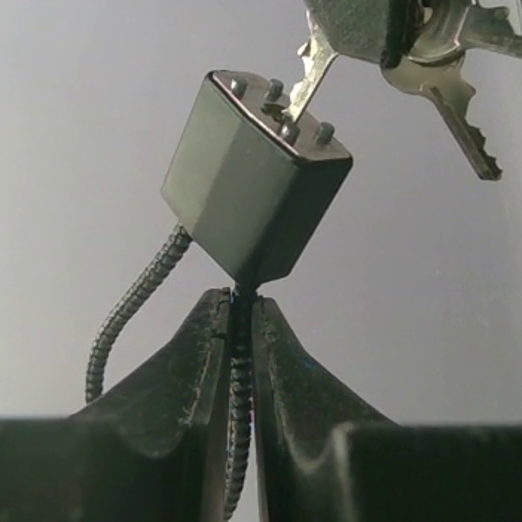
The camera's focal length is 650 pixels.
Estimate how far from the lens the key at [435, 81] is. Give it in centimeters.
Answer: about 10.9 cm
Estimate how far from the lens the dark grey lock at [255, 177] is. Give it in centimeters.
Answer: about 11.8 cm
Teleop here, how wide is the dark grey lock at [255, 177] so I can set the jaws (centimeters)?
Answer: about 3.3 cm
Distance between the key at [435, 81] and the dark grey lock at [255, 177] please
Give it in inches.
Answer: about 1.4 in
